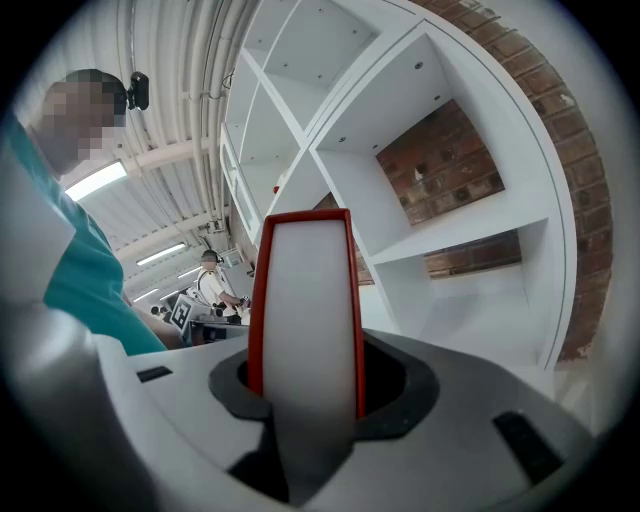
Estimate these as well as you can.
Depth-wise, of pixel (356,225) and pixel (393,240), the nearer is pixel (356,225).
A straight line from pixel (346,261) to pixel (331,194) would be 0.645 meters long.
In this image, the depth of pixel (368,163) is roughly 0.346 meters.
Going straight from pixel (393,240) to pixel (411,123) covers 0.293 meters.
In this image, the depth of pixel (459,207) is roughly 0.327 meters.
Pixel (411,123) has a depth from the camera of 0.264 meters.
Comparing how far pixel (331,194) and pixel (346,261) are from the camera, the farther is pixel (331,194).
Going straight from pixel (356,225) to pixel (459,207) covers 0.338 meters.
